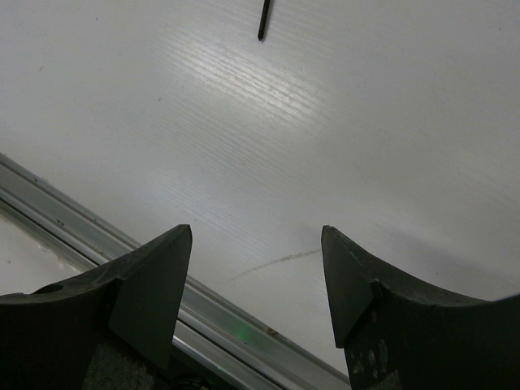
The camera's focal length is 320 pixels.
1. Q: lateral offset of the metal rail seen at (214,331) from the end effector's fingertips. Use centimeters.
4.7 centimetres left
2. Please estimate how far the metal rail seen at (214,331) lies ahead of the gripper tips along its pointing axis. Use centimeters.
1.6 centimetres
